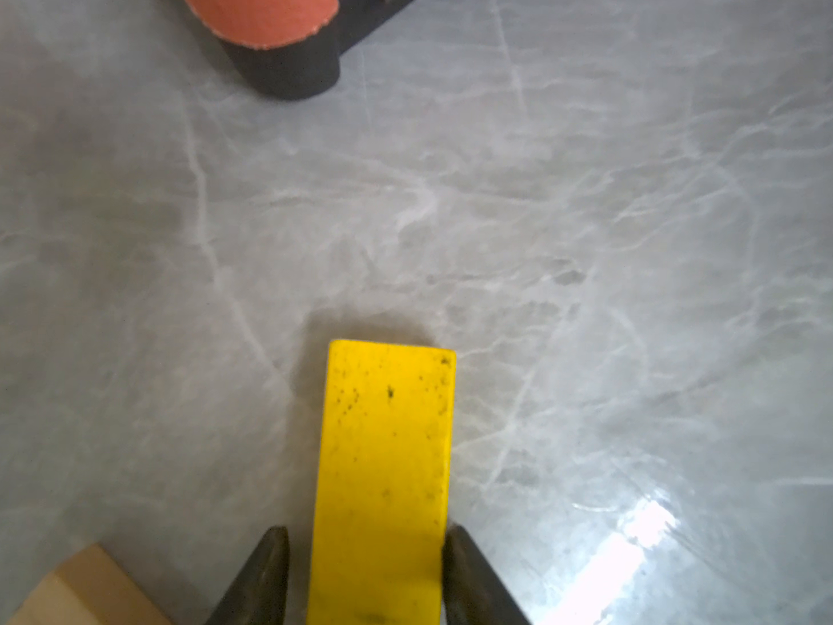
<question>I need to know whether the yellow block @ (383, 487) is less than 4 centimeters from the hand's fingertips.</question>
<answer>yes</answer>
